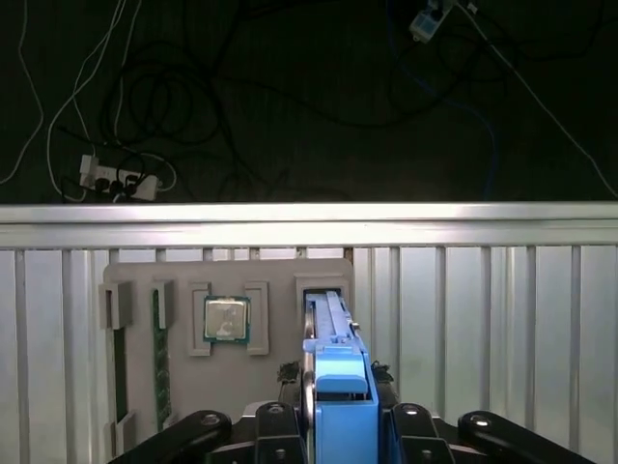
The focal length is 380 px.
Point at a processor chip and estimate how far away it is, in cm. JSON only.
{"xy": [226, 313], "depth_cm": 30.3}
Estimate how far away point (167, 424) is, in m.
0.296
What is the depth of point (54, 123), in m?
1.136
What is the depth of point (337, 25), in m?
1.118
